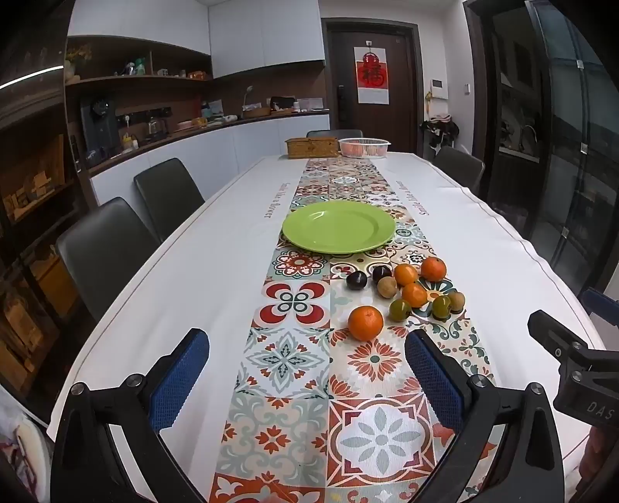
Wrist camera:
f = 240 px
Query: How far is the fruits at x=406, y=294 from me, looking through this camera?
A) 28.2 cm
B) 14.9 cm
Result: A)
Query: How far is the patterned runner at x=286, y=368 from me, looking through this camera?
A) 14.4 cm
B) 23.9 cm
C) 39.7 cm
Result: B)
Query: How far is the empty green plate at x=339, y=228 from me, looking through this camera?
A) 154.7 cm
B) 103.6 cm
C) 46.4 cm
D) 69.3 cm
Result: C)
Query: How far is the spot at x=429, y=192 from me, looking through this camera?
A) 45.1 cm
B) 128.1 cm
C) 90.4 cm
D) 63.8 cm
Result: D)
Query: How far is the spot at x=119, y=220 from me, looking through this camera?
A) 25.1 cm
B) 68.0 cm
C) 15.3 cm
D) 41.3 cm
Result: B)
